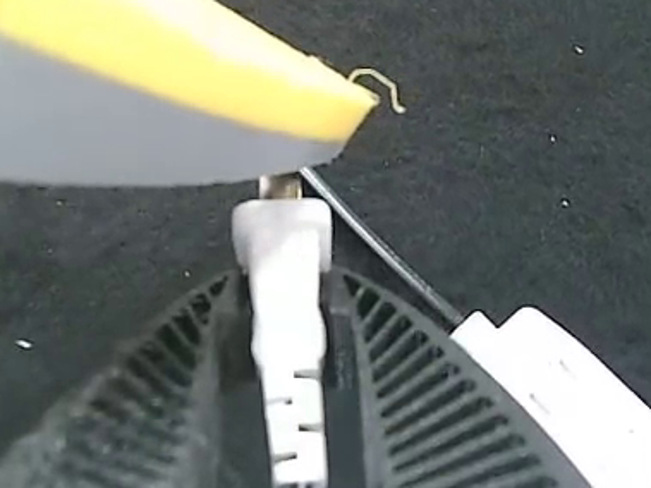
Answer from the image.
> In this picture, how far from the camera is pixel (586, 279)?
Approx. 22.2 centimeters
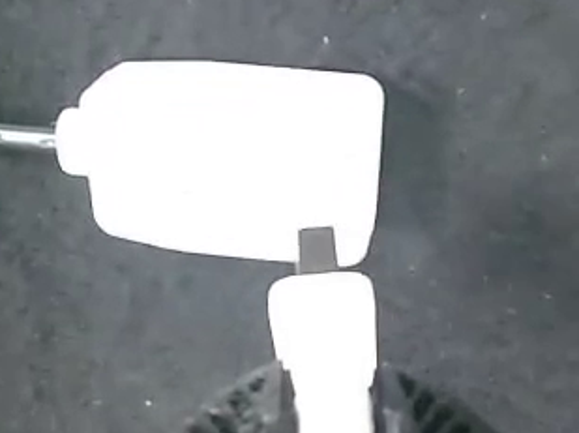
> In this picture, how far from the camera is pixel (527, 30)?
Approx. 14.5 centimeters
